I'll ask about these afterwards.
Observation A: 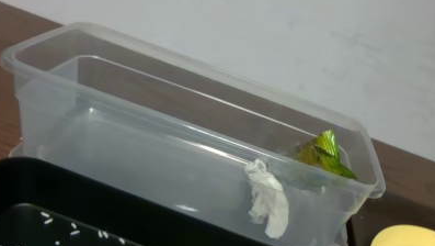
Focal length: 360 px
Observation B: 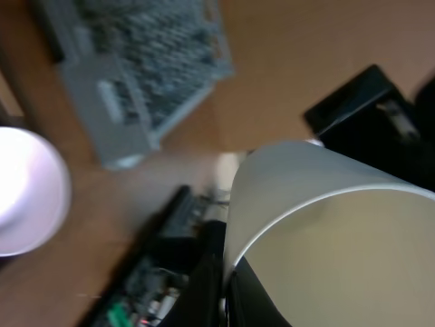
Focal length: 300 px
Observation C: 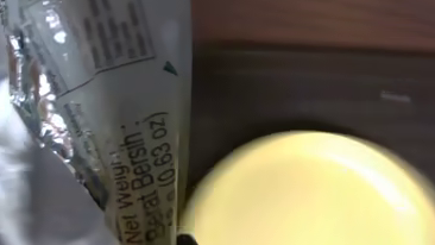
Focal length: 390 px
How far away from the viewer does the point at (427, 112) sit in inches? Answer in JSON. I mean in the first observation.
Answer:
{"value_in": 21.9}
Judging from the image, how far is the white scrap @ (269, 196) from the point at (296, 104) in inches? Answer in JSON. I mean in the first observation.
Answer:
{"value_in": 5.0}
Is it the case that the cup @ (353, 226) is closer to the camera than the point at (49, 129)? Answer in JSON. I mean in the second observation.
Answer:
{"value": true}
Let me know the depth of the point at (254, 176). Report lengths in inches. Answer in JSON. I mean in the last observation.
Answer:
{"value_in": 10.1}
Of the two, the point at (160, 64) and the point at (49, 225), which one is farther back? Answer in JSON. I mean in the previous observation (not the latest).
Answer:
{"value": "point at (160, 64)"}
